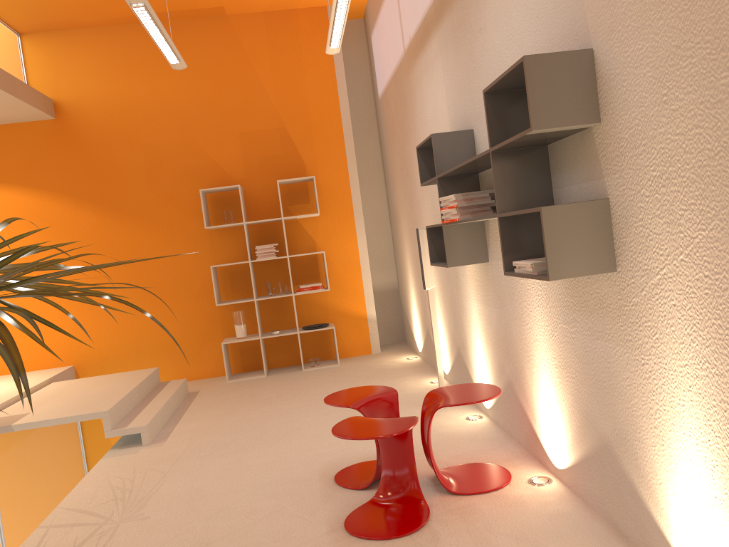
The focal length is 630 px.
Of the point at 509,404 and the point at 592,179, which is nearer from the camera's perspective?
the point at 592,179

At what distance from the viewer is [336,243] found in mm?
6981

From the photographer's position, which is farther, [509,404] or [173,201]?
[173,201]

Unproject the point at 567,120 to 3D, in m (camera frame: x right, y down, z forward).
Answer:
(0.71, -0.53, 2.21)

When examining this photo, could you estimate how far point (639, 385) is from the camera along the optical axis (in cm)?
220

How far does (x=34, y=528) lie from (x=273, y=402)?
7.68 ft

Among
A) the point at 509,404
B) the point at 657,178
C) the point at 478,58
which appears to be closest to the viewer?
the point at 657,178

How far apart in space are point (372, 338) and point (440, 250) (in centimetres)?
303

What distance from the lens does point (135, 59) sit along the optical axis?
6.68m

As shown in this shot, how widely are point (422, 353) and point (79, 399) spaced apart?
3186mm

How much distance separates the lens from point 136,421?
475cm

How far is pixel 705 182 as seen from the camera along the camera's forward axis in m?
1.71

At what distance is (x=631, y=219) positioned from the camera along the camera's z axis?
6.92 ft

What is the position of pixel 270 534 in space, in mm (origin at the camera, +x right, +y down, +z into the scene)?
(-430, 1197, 2897)

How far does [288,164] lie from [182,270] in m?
1.62

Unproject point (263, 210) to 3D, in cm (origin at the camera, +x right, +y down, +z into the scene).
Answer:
(-110, -69, 688)

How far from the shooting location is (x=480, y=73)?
3438mm

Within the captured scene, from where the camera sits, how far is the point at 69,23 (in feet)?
21.1

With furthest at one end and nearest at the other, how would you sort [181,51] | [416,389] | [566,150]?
[181,51], [416,389], [566,150]

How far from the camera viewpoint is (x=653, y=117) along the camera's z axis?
1906 mm

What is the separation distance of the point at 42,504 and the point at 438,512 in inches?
172

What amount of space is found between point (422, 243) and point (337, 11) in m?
1.66

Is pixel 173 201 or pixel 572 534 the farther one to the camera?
pixel 173 201
